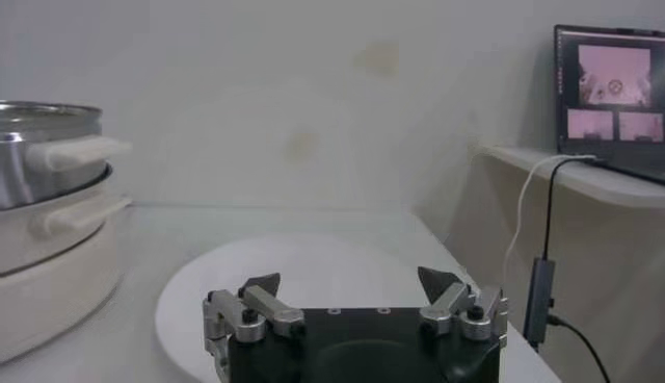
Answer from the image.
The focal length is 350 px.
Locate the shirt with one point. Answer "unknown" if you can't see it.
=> unknown
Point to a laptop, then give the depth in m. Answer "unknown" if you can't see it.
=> <607, 90>, 0.70m
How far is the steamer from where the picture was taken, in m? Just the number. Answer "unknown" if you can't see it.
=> 0.30
